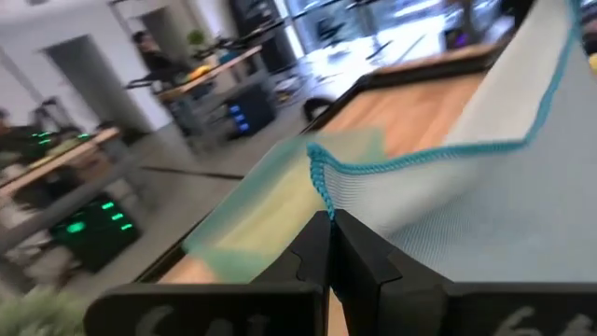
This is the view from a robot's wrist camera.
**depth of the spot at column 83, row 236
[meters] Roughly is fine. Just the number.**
2.25

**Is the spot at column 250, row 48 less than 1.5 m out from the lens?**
Nope.

